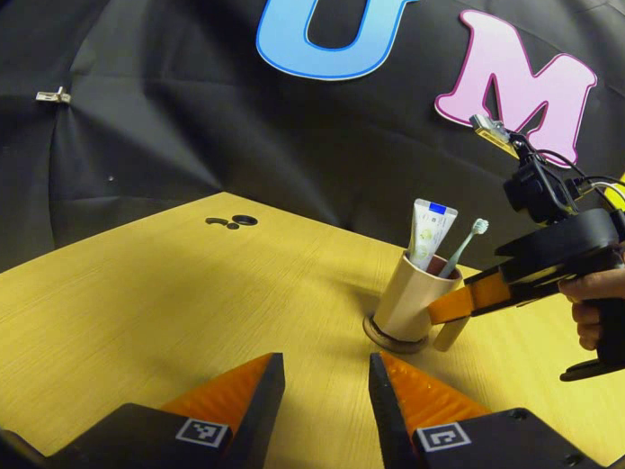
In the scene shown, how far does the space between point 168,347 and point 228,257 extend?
0.212 metres

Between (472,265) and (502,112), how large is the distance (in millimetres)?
399

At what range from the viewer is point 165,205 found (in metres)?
0.663

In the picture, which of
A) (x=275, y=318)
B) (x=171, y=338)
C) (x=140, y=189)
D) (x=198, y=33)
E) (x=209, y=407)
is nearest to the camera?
(x=209, y=407)

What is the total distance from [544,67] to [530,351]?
24.25 inches

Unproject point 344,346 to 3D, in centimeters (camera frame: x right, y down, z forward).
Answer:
(3.4, 14.1, 29.7)

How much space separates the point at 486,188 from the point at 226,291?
0.533 meters

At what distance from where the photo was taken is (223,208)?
61.0 cm

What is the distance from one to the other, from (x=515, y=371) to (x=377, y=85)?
59.2 cm

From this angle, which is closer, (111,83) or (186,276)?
(186,276)

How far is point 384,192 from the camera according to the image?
59.9cm

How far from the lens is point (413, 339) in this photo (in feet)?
1.016

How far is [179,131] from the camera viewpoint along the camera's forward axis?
1.929 ft

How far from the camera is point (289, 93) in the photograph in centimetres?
51.9

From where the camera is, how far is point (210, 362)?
22.6 cm

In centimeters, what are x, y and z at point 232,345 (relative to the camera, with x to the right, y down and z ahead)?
(-7.9, 12.2, 25.5)

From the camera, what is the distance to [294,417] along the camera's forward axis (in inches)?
7.36

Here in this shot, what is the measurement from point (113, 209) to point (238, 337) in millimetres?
576

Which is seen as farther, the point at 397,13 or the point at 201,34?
the point at 201,34

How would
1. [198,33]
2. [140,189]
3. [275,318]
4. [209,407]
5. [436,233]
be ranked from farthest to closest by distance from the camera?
[140,189] → [198,33] → [275,318] → [436,233] → [209,407]

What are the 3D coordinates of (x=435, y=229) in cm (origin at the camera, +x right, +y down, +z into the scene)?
(12.8, -0.6, 27.9)

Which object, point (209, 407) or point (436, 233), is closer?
point (209, 407)

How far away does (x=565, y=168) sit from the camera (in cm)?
42.2
